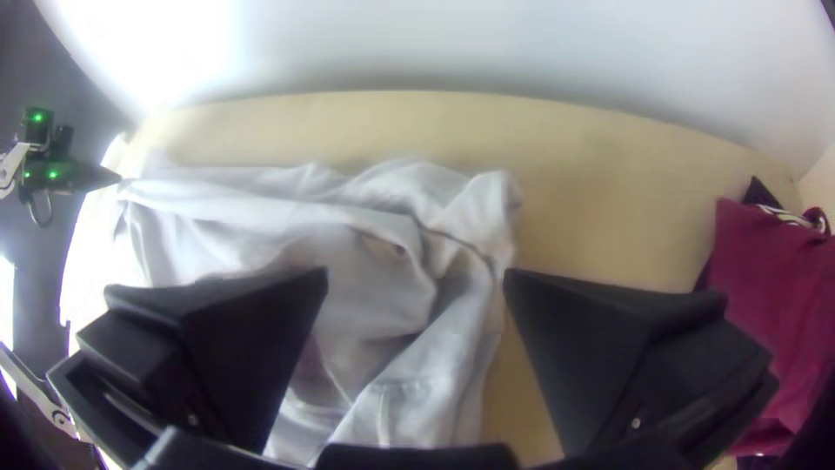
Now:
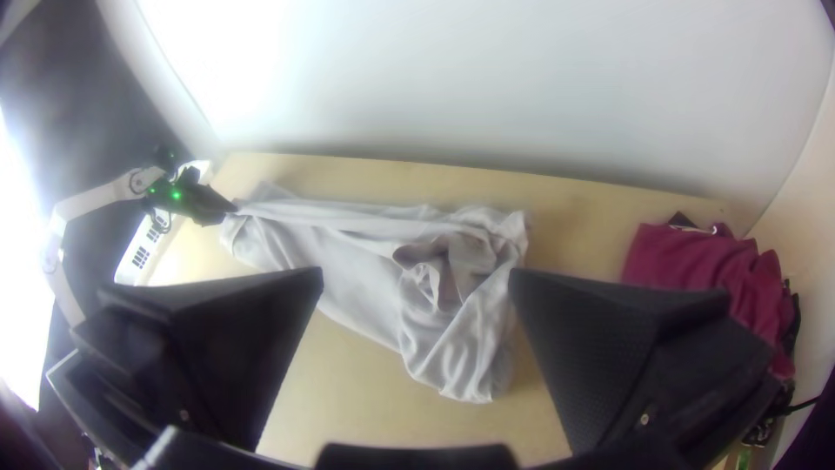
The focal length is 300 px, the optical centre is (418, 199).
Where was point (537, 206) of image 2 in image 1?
[529, 158]
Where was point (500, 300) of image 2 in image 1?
[439, 415]
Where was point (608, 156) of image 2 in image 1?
[635, 78]
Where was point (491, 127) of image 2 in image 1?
[443, 28]
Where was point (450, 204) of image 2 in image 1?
[362, 159]
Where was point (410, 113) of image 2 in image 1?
[318, 23]
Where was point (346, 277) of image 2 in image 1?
hidden
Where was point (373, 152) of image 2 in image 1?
[287, 91]
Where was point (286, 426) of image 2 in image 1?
out of view
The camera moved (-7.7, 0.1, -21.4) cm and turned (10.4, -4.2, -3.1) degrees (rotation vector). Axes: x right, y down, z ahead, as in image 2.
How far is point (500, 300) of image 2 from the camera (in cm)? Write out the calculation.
Same point in image 1: (439, 415)
Lens distortion: too large to triangulate
Depth by eye ≈ 29.7 cm
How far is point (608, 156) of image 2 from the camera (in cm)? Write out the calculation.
Same point in image 1: (635, 78)
Lens distortion: too large to triangulate
Depth by eye ≈ 47.5 cm
